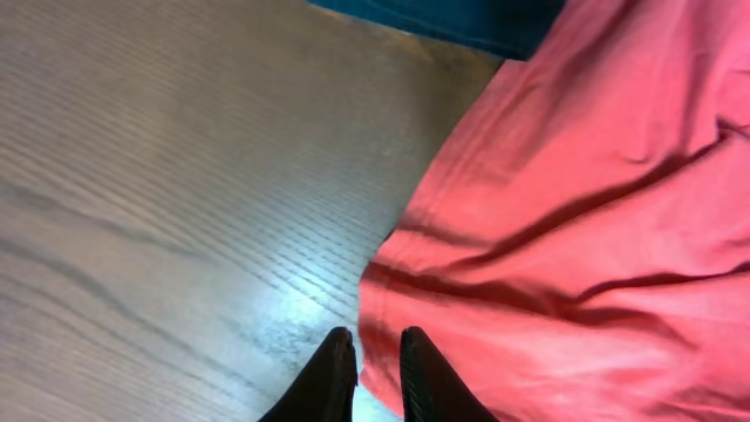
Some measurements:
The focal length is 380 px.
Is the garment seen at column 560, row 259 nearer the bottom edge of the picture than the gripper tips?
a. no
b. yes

a

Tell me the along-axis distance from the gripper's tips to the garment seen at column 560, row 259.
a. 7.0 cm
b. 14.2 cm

b

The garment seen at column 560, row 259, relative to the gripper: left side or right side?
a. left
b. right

b

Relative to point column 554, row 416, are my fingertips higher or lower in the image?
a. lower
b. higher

b

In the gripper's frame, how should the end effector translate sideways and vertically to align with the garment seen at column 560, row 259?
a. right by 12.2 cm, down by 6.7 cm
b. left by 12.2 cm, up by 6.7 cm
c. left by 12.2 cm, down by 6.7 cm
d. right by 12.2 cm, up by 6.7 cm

a

